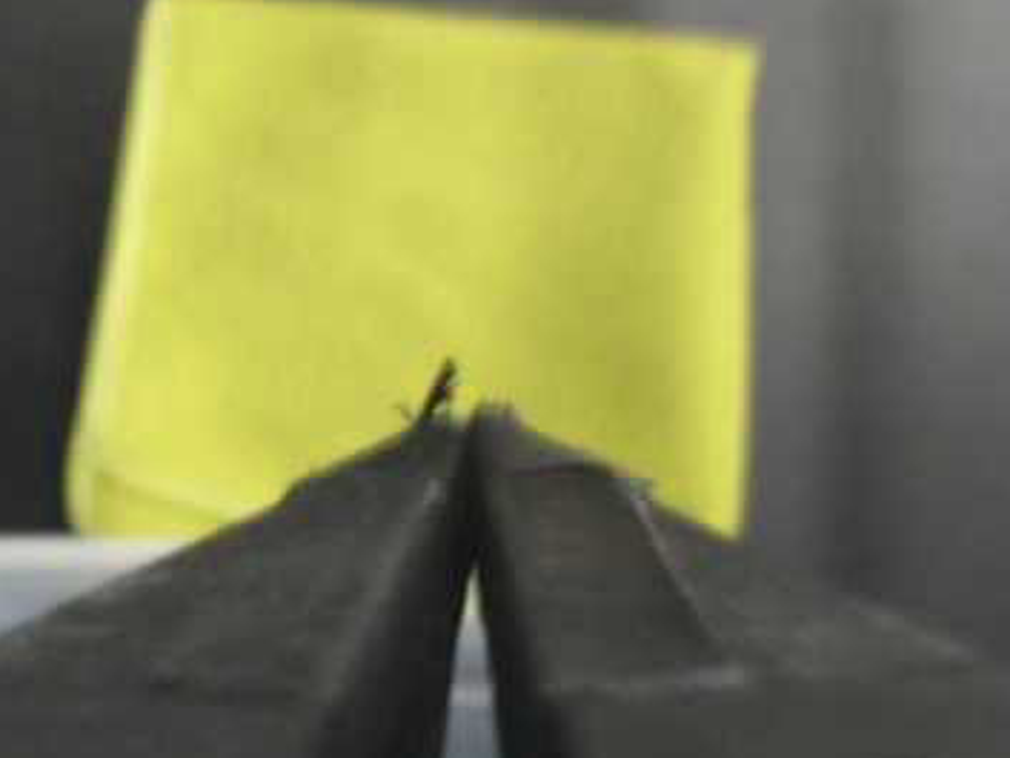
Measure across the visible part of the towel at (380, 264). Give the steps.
Real span ≈ 15.2 cm
Edge pixels: (104, 260), (751, 271)
Span in pixels = sqrt((751 - 104)^2 + (271 - 260)^2) = 647 px
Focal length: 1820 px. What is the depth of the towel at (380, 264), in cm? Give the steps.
Distance from the camera = focal length * real span / span in pixels = 1820 * 15.2 / 647 = 42.8 cm
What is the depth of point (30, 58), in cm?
44.3
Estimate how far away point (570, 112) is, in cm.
43.9
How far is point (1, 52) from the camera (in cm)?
44.3
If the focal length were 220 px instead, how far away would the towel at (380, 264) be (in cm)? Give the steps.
Distance from the camera = focal length * real span / span in pixels = 220 * 15.2 / 647 = 5.2 cm
